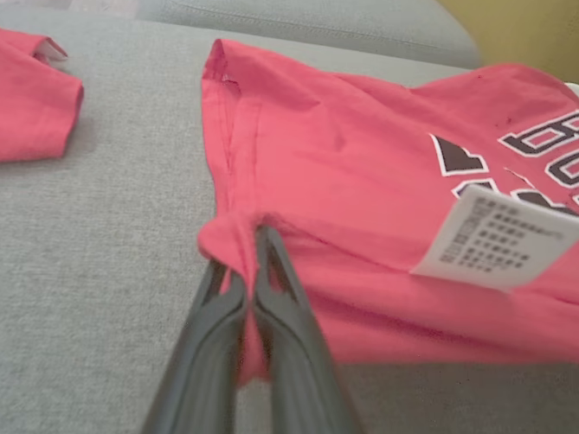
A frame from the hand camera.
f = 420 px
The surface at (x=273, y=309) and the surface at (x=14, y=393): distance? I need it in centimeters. 13.6
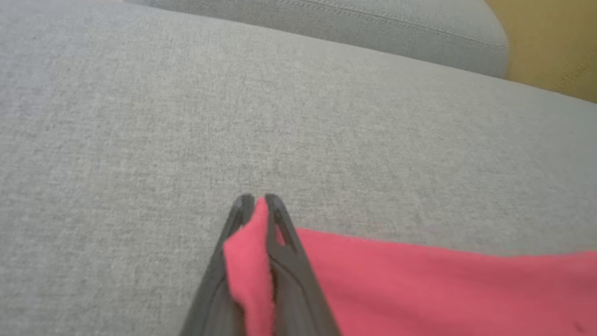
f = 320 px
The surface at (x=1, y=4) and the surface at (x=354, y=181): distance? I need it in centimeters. 22.4
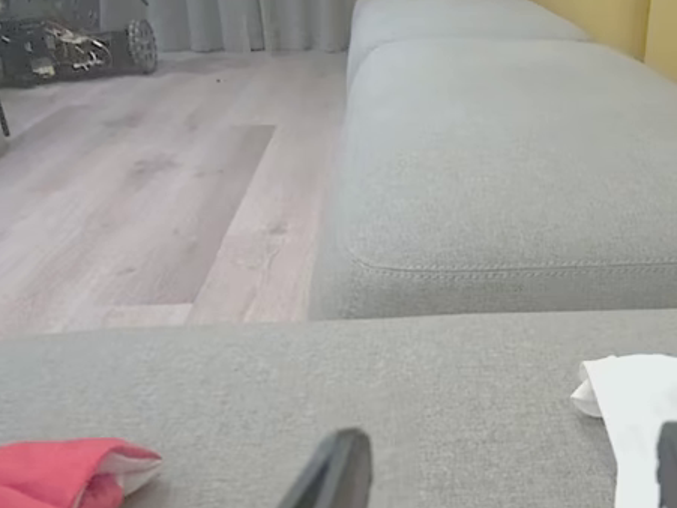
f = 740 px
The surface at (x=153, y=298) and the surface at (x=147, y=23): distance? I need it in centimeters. 229.7
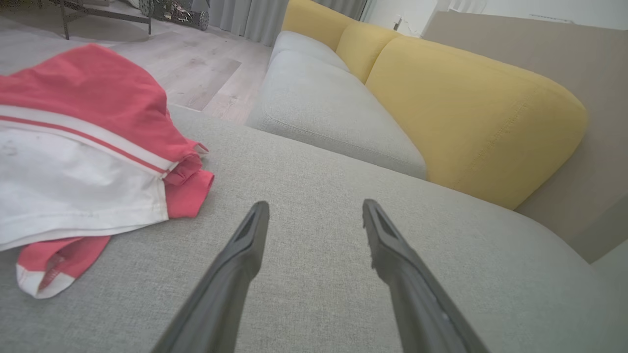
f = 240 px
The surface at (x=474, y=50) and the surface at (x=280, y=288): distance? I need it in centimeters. 148.0
